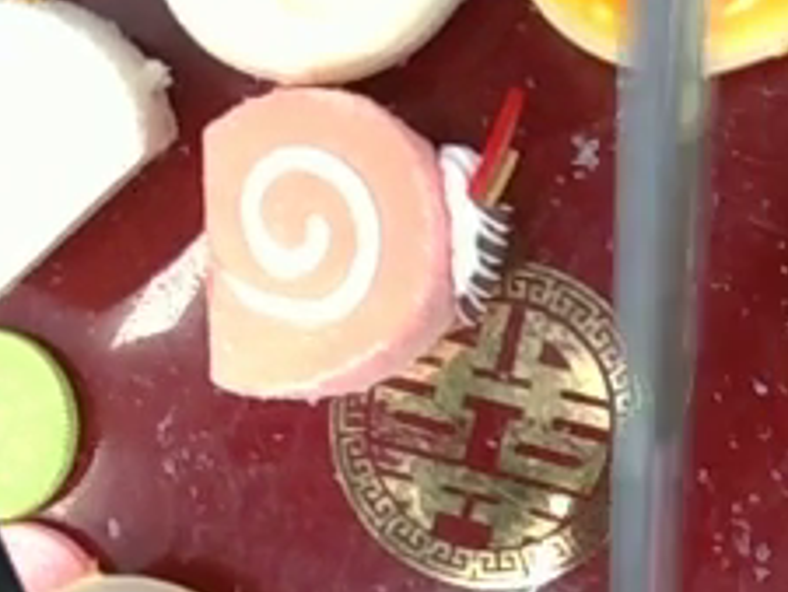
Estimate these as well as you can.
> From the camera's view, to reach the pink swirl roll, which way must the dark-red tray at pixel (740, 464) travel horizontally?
left
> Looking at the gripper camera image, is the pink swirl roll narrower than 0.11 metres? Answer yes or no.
Yes
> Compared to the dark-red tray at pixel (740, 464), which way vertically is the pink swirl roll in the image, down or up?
up
